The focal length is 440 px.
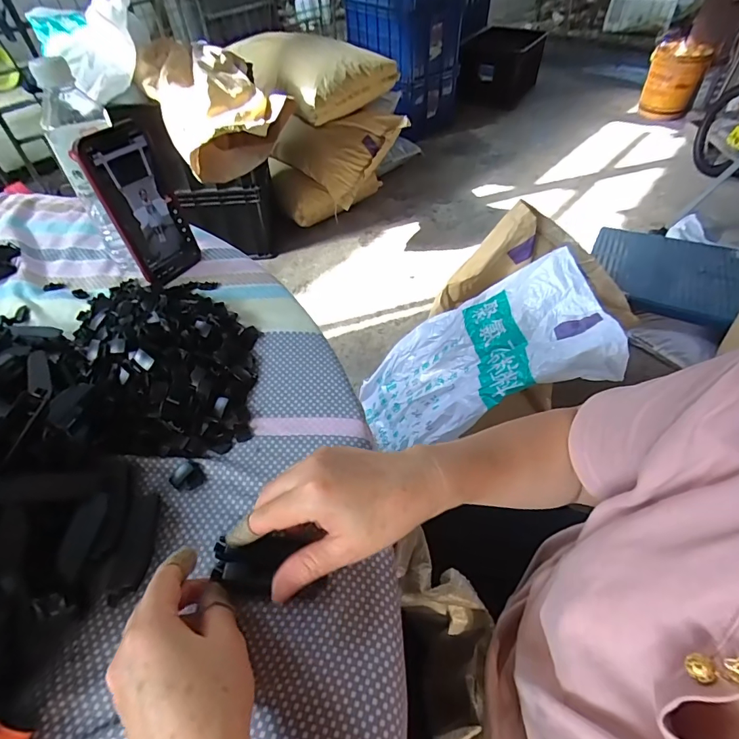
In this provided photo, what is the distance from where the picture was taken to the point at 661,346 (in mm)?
1409

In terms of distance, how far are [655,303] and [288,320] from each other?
130.3cm

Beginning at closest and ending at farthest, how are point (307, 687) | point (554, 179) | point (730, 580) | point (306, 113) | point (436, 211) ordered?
point (730, 580) → point (307, 687) → point (306, 113) → point (436, 211) → point (554, 179)

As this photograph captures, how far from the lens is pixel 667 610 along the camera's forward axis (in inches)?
8.34

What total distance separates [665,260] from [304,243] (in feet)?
4.796

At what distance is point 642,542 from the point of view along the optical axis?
0.769 feet

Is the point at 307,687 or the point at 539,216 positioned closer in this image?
the point at 307,687

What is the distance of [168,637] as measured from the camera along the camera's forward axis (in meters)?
0.220

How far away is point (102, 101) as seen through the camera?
1.461 meters

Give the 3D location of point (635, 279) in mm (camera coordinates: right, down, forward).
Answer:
(851, -287, 1389)

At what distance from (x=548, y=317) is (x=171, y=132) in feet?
4.320

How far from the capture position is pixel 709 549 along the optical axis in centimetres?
20.0

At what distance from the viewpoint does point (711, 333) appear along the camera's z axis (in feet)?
4.346

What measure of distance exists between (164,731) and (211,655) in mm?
33

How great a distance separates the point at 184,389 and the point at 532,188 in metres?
2.450

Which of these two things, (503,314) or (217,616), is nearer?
(217,616)

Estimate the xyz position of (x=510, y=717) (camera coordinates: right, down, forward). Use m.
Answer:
(0.127, 0.311, 0.389)

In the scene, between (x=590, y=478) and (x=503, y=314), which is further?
(x=503, y=314)

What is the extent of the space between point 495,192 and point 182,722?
2.521 meters

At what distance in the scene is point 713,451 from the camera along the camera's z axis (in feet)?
0.734

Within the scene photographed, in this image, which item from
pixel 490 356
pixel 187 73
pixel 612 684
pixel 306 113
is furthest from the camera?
pixel 306 113

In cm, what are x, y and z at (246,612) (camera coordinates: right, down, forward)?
(-8.2, 16.2, 29.0)

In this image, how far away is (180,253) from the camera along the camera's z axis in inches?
20.69
